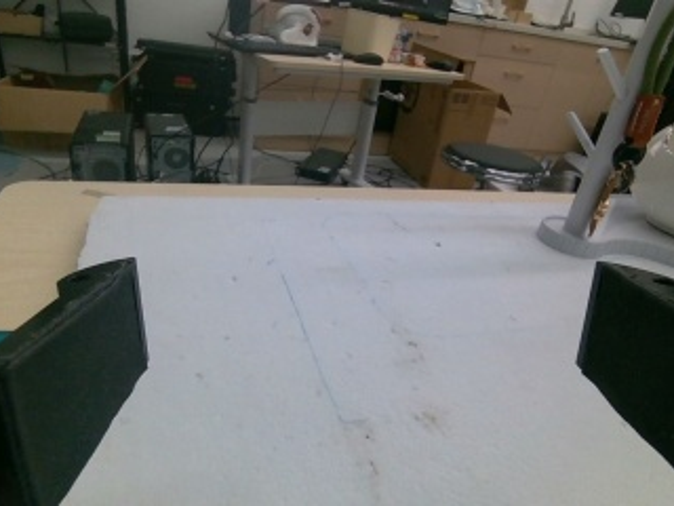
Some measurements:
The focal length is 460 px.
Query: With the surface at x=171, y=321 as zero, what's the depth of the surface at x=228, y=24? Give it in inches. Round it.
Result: 56 inches
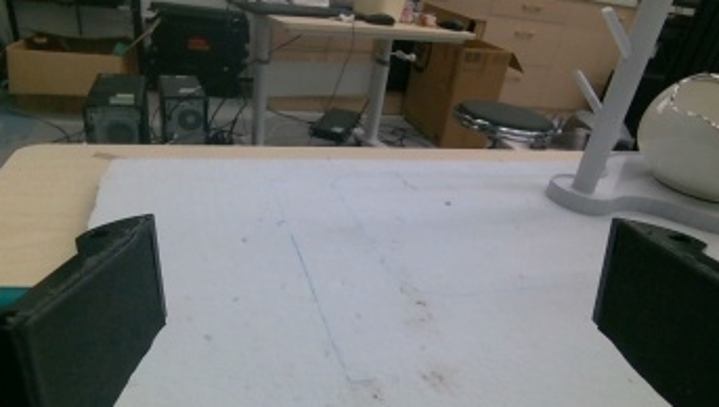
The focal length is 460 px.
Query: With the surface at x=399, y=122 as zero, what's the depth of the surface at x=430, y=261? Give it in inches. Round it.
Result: -96 inches
